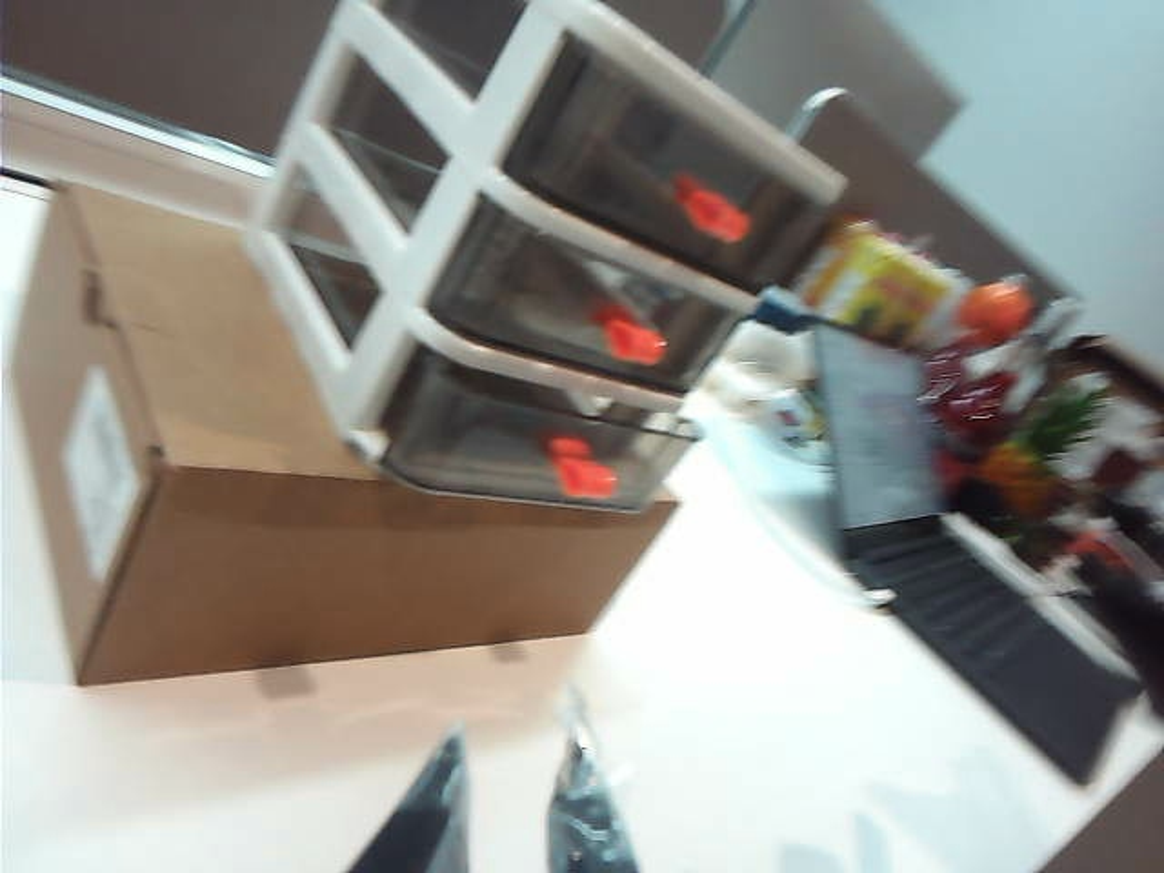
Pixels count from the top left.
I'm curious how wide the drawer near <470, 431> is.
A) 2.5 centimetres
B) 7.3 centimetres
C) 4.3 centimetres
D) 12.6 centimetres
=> C
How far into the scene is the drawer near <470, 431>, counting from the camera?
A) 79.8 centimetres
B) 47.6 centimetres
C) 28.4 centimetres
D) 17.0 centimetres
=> C
